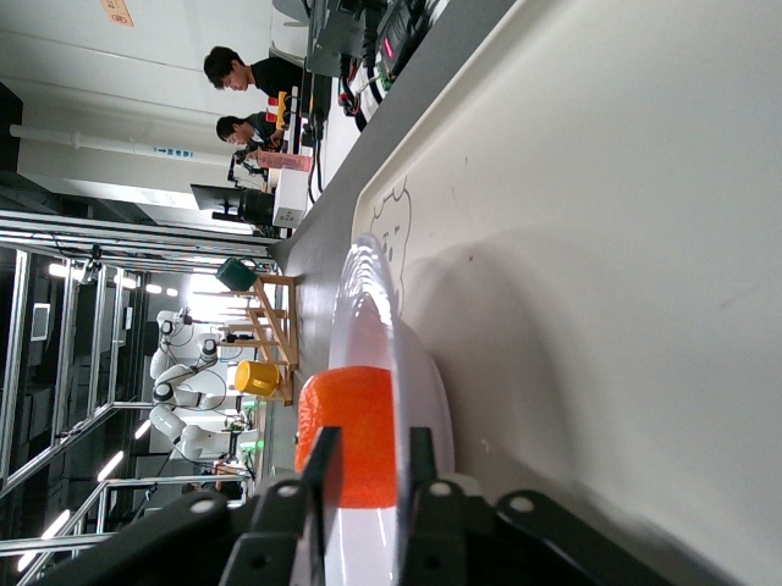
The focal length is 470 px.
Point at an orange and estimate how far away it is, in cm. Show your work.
Position in the image: (348, 397)
Opposite edges: (340, 368), (347, 507)
Size in pixels = √((347 - 340)² + (507 - 368)²) = 139 px
Physical size ≈ 6.0 cm
Depth = focal length · physical size / size in pixels = 470 · 6.0 / 139 = 20.3 cm
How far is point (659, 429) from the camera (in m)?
0.11
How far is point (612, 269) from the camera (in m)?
0.13
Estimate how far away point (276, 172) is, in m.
1.17
